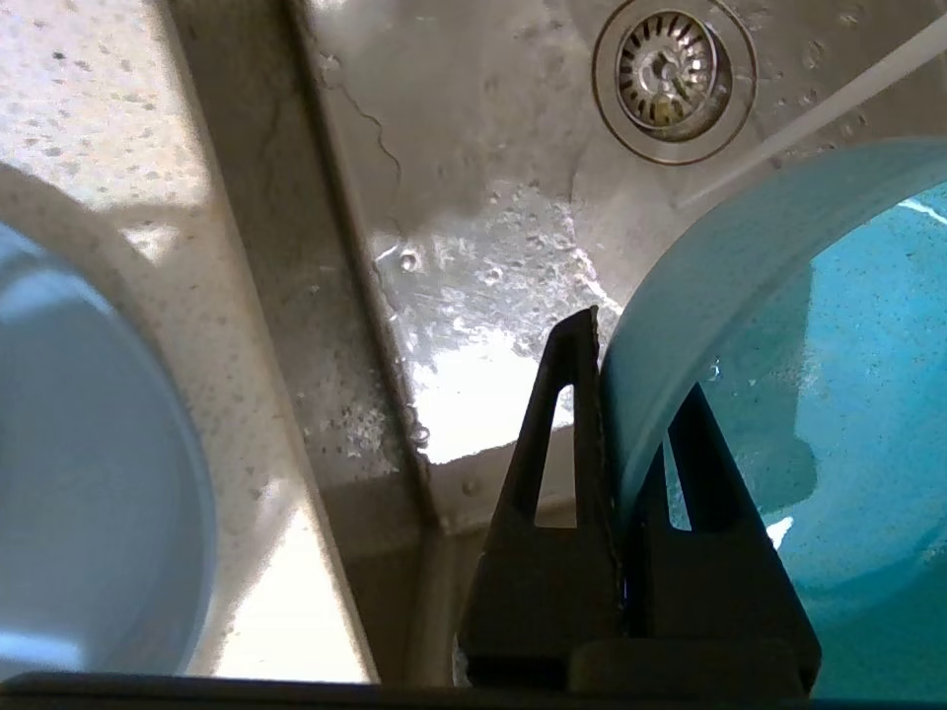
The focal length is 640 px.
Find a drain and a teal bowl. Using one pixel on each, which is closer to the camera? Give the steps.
Drain: pixel (674, 60), depth: about 43.6 cm
Teal bowl: pixel (907, 307), depth: about 13.4 cm
Depths: 13.4 < 43.6
Answer: teal bowl
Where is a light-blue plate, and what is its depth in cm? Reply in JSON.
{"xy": [73, 595], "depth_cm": 19.5}
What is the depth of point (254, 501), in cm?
21.3
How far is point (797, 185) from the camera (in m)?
0.094
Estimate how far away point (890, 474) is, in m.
0.144
